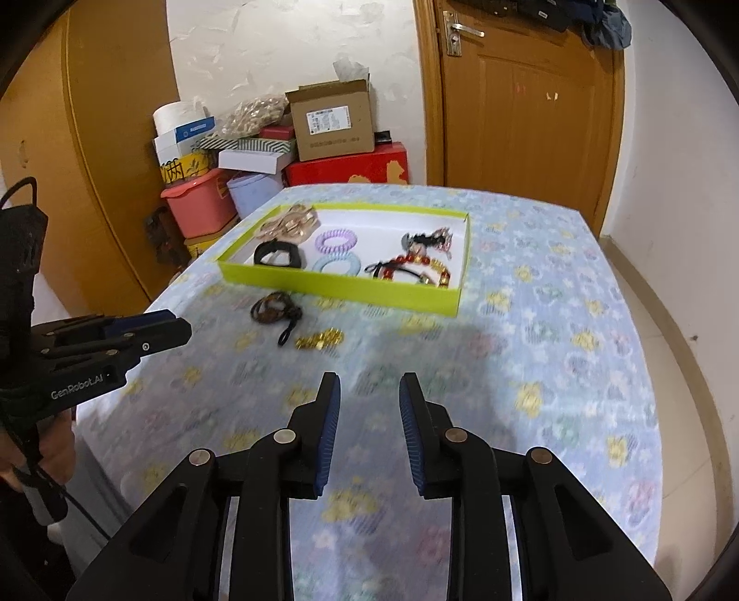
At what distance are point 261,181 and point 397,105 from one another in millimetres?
540

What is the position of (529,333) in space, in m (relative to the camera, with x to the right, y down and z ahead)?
(0.140, 0.021, 0.219)

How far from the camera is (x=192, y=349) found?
0.247m

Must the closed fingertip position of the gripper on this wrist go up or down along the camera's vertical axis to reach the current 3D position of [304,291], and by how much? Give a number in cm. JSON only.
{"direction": "up", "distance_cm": 5.5}

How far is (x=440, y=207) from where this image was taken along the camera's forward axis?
405 mm

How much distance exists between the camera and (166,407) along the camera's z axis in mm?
198

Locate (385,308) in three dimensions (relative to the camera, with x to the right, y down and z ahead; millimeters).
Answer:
(16, -1, 261)

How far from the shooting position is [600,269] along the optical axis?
0.878 ft

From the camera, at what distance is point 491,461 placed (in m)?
0.063

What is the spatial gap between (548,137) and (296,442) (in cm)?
123.3

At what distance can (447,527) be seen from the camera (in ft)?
0.408

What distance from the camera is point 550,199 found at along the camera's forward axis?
970 mm

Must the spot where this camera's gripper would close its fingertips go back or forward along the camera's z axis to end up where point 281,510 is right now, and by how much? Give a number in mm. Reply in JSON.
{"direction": "back", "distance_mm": 79}

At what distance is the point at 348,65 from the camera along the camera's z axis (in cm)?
58.9

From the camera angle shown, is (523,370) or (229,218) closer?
(523,370)

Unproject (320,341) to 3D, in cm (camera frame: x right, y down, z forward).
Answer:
(-4.1, 2.7, 23.9)

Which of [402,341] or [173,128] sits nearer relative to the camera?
[402,341]

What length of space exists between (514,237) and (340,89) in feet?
2.267

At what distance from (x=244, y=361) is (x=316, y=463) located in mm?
188

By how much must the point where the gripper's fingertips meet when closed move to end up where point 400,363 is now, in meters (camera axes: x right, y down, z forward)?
(0.024, 0.005, 0.087)

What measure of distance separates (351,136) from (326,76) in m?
0.292

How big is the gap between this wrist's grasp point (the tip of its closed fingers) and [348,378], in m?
0.085

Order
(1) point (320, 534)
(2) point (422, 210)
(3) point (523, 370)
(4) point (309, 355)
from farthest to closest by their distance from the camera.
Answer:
(2) point (422, 210) > (4) point (309, 355) > (3) point (523, 370) > (1) point (320, 534)

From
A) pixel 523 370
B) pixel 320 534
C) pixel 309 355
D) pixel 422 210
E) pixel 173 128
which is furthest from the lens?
pixel 173 128

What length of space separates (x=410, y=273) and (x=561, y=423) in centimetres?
19.9

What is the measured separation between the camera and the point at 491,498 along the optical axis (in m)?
0.050
